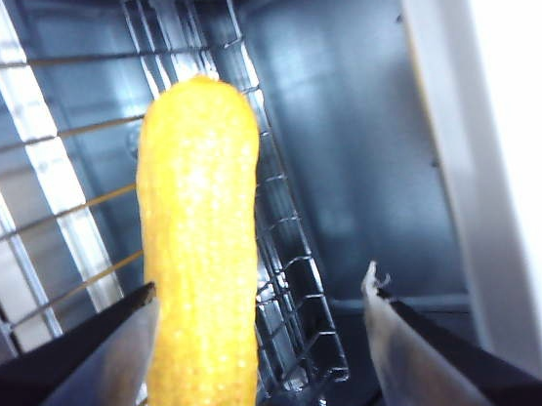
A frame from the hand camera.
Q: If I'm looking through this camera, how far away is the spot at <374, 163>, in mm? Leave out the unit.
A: 297
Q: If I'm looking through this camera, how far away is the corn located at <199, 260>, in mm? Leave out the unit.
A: 143
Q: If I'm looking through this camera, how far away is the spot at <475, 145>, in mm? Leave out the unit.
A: 104
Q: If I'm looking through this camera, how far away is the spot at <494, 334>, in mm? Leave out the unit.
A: 117
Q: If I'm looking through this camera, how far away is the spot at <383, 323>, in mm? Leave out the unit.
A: 106
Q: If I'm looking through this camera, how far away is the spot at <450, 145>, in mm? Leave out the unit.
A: 109
